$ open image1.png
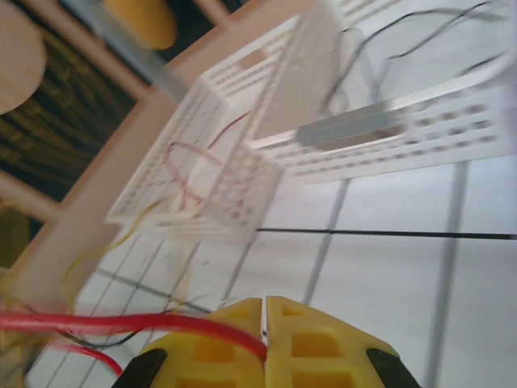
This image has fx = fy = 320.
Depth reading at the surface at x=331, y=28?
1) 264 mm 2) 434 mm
2
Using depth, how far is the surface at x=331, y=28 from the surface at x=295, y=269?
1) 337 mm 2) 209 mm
1
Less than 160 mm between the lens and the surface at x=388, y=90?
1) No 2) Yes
1
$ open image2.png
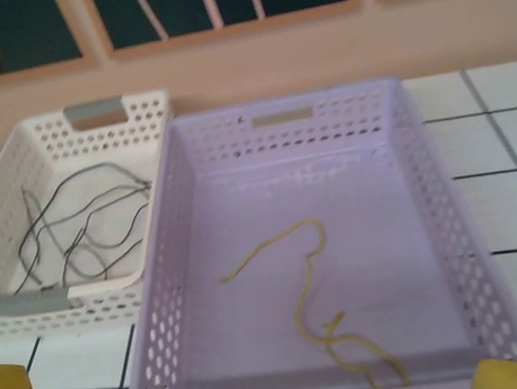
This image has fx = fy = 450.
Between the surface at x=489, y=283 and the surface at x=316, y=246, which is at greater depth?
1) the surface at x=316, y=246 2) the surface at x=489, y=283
1
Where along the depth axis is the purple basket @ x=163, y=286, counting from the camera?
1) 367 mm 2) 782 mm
1
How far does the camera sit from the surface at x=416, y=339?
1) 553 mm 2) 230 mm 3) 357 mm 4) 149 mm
3
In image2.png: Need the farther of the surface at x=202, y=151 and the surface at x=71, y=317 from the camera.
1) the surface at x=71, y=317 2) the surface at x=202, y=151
2
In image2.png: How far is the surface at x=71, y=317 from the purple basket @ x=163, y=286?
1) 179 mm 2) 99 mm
2
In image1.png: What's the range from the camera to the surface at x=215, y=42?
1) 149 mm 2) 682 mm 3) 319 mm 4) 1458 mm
2
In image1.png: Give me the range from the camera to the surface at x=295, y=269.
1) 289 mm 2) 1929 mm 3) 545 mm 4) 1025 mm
1
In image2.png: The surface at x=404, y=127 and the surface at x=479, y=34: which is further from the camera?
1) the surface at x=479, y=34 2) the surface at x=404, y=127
1
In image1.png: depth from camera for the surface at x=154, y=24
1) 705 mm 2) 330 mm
1
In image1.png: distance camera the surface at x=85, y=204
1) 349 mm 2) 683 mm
2
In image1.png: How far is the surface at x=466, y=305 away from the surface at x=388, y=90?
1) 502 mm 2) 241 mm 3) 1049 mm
2
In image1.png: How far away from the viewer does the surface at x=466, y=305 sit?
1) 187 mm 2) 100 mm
1
